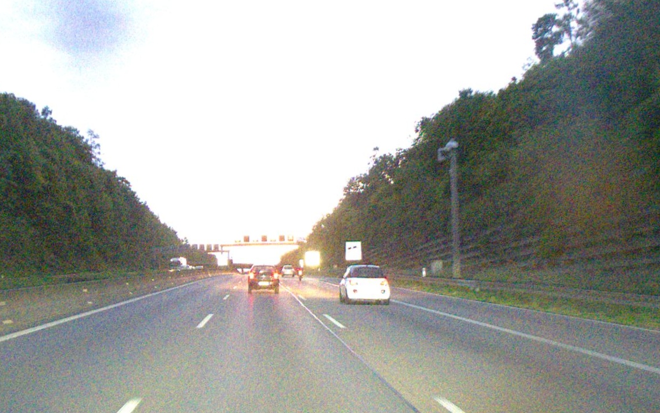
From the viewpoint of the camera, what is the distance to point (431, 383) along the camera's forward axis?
12.1m

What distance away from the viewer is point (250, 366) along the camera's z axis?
13.9m

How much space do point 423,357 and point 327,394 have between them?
14.9ft

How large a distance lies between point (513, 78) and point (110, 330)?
2556 inches

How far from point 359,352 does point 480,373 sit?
10.8ft

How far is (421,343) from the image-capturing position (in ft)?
59.2

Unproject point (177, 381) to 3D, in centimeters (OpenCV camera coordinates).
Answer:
(-199, 216, 1207)

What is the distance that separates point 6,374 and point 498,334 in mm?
11411

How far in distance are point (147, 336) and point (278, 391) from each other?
8.63 m

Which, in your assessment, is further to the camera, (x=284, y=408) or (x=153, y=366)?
(x=153, y=366)

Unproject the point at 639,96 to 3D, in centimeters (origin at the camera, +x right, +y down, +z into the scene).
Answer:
(1575, -526, 4904)

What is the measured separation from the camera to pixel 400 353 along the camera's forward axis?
15.9 meters

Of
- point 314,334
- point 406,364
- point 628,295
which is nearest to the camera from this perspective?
point 406,364

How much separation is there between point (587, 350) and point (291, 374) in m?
6.51

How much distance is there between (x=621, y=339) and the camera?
19378mm

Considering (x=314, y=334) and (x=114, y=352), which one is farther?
(x=314, y=334)

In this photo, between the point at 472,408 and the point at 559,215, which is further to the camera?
the point at 559,215

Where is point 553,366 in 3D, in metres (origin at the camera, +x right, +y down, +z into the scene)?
(3.32, 2.27, 14.04)

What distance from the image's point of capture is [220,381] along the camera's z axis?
1209 cm

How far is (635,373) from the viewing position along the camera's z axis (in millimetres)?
13513

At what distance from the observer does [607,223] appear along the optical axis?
4040 cm

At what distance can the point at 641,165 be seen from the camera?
3842 cm

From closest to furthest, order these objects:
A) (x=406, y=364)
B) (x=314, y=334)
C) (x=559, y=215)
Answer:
(x=406, y=364), (x=314, y=334), (x=559, y=215)
